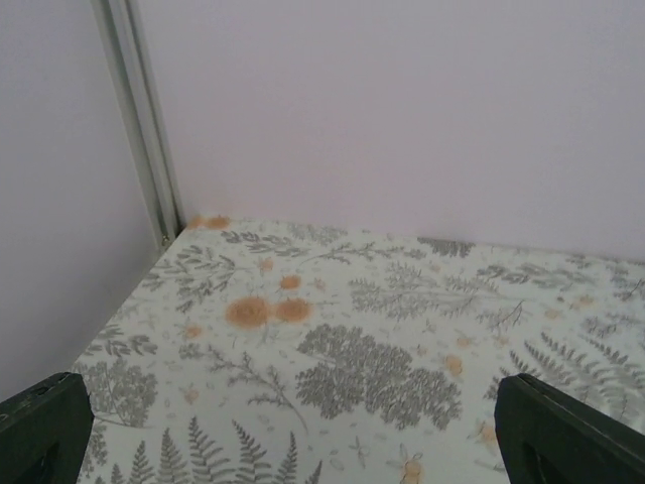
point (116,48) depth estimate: 39.8 cm
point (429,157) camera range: 43.6 cm
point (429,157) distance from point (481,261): 11.7 cm
